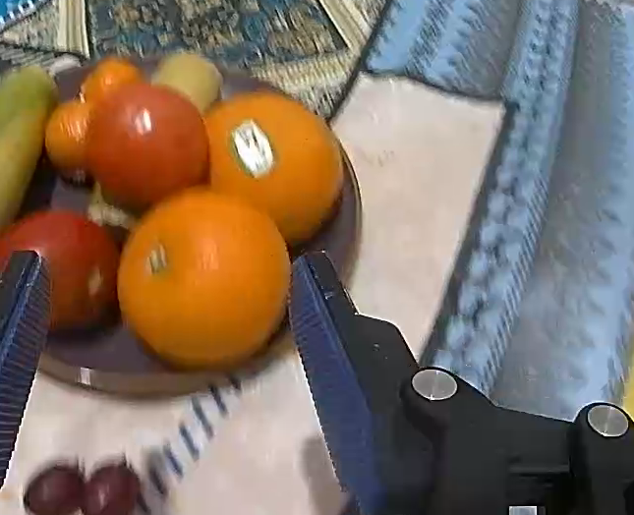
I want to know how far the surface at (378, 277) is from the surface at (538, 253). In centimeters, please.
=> Approx. 7.1cm
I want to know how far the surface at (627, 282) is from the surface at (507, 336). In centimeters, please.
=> Approx. 5.7cm
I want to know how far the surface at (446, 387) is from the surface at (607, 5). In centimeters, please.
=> Approx. 37.3cm
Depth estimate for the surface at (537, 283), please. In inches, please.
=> Approx. 9.8in
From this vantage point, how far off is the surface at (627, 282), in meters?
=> Approx. 0.235m
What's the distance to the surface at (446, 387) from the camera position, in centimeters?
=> Approx. 8.8cm
